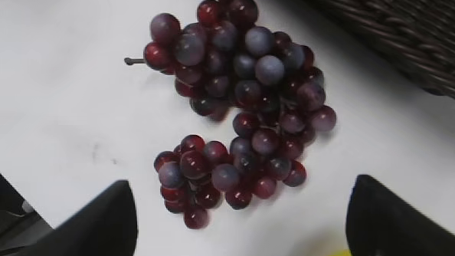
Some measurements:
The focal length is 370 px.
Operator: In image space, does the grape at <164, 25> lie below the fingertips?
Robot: no
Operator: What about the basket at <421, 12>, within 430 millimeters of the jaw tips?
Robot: yes
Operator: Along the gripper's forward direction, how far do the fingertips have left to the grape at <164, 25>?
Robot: about 133 millimeters
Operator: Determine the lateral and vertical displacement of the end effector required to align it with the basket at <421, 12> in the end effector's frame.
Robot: 130 millimeters right; 38 millimeters up
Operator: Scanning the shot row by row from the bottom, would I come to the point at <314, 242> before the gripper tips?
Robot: yes
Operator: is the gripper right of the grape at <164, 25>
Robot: yes
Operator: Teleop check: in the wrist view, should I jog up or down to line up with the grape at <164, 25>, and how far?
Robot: 37 millimeters up
